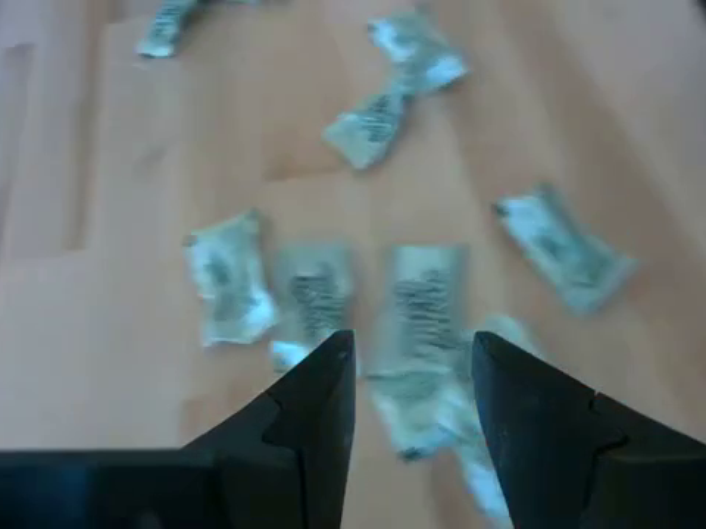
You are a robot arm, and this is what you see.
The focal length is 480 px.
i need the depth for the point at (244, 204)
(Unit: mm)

220 mm

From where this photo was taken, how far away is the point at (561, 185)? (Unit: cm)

20.1 cm

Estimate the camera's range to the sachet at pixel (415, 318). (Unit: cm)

18.3 cm

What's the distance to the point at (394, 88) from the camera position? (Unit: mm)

228 mm

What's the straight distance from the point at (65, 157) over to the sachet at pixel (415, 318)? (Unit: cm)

19.8 cm

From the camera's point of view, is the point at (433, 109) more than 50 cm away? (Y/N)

N

